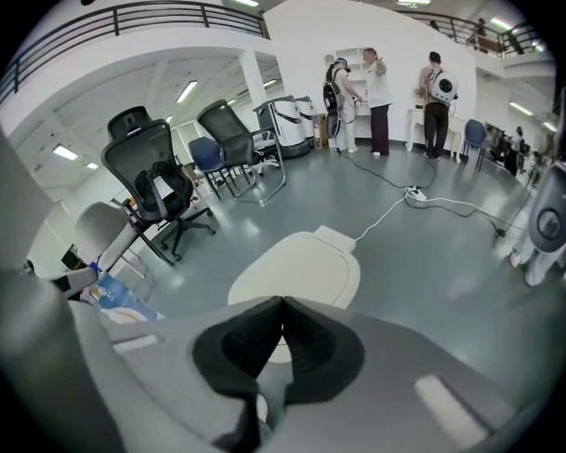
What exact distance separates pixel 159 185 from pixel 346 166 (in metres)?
1.98

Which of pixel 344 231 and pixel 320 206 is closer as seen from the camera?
pixel 344 231

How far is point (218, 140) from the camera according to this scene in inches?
48.98

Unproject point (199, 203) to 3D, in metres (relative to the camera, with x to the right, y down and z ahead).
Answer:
(-1.228, -0.341, 1.875)

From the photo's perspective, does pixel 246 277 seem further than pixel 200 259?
No

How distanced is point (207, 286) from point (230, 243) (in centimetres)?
37.9

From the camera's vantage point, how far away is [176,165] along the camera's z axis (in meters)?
0.92

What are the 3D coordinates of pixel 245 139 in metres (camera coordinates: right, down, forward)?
(-0.327, -0.760, 1.101)

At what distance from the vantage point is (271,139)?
2201mm

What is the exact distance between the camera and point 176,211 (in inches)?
38.24

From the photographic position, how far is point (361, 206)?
102.5 centimetres

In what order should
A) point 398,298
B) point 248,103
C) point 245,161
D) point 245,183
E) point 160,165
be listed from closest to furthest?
point 398,298 → point 160,165 → point 245,161 → point 245,183 → point 248,103

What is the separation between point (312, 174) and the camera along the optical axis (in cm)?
169.3

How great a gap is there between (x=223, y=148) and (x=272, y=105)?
1.38 m

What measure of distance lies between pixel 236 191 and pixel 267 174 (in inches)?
21.46

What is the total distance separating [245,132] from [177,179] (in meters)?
0.68

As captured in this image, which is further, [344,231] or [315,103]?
[315,103]

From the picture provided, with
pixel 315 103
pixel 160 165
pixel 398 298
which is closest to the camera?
pixel 398 298

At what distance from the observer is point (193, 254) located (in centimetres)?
107.7

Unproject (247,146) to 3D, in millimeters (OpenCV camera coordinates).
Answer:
(-314, -709, 1129)

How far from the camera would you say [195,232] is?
1339 millimetres

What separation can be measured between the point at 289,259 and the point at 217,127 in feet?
4.54

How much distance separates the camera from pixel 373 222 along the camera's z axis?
870 millimetres
